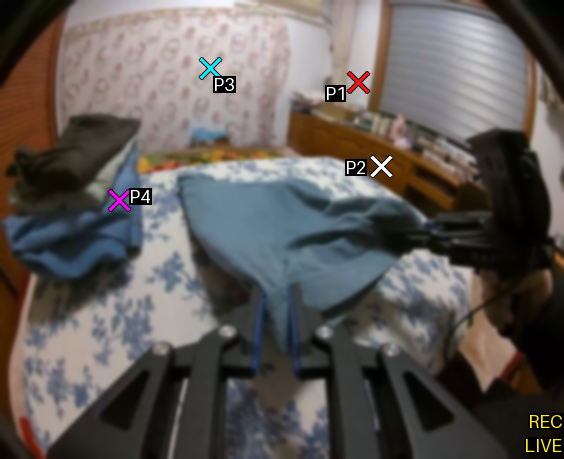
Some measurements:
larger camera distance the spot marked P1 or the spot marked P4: The spot marked P1.
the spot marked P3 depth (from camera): 5.1 ft.
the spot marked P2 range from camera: 4.7 ft.
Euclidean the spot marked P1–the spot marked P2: 3.8 ft.
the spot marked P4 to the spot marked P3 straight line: 6.9 ft.
